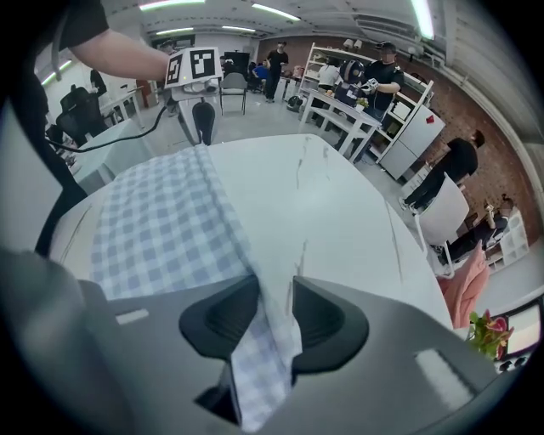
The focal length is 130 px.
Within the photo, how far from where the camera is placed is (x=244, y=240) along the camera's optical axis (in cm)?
13.2

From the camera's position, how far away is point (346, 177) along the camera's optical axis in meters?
0.231

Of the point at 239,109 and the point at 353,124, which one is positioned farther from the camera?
the point at 239,109

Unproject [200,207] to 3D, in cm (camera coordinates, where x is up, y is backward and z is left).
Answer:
(0.6, -14.0, 8.9)

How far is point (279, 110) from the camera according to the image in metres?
2.689

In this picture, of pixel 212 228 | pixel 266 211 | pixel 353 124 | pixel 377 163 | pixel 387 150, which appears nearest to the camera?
pixel 212 228

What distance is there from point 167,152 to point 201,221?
6.260 feet

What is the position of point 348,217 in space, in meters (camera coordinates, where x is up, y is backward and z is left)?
(-0.006, -0.177, -0.109)

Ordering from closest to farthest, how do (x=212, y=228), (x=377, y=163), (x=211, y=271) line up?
1. (x=211, y=271)
2. (x=212, y=228)
3. (x=377, y=163)

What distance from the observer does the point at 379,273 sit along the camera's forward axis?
0.137 metres

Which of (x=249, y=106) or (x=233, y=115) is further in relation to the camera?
(x=249, y=106)

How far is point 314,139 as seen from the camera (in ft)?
0.955

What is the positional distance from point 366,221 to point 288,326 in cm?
18.4

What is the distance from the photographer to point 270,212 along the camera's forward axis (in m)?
0.156

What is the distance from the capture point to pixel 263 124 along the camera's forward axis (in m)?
2.048

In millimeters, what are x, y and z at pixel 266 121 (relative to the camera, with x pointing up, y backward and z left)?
(1733, -2134, 164)

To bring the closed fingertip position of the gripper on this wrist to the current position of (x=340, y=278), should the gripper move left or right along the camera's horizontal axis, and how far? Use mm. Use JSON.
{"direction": "right", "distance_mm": 81}

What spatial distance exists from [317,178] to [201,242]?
0.194 metres

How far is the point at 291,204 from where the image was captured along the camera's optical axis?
0.169m

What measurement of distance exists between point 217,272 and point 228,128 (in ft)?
7.488

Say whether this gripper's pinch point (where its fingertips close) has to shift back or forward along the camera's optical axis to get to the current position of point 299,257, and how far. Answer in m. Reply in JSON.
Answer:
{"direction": "forward", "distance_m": 0.026}

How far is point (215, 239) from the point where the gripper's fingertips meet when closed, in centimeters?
6.4

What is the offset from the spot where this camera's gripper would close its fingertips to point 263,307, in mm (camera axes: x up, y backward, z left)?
(-32, 7, 3)

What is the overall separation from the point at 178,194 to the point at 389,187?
2.796 m

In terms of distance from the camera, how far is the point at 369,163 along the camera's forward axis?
2.106 metres

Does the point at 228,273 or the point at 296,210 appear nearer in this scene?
the point at 228,273

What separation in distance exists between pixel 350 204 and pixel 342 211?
0.029 metres
